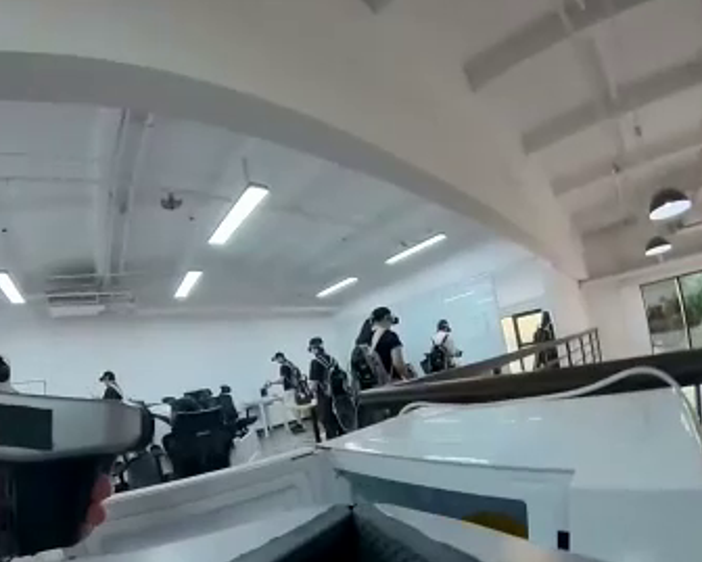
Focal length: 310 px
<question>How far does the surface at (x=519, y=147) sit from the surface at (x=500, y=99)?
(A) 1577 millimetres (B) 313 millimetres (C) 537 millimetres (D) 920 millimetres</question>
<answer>(D) 920 millimetres</answer>
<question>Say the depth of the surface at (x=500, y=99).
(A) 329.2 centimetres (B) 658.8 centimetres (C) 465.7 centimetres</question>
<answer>(A) 329.2 centimetres</answer>
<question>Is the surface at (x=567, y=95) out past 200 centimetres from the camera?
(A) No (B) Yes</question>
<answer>(B) Yes</answer>
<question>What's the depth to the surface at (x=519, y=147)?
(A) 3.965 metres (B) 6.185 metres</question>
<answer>(A) 3.965 metres</answer>
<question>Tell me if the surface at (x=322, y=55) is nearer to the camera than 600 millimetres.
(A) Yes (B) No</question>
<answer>(B) No</answer>
